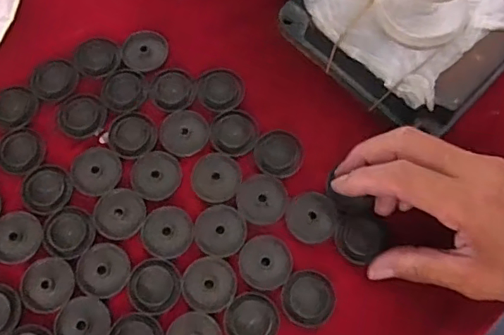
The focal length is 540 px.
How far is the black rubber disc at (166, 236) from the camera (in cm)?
34.7
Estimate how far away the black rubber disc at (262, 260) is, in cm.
33.8
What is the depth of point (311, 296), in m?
0.33
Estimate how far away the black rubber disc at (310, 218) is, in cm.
34.8
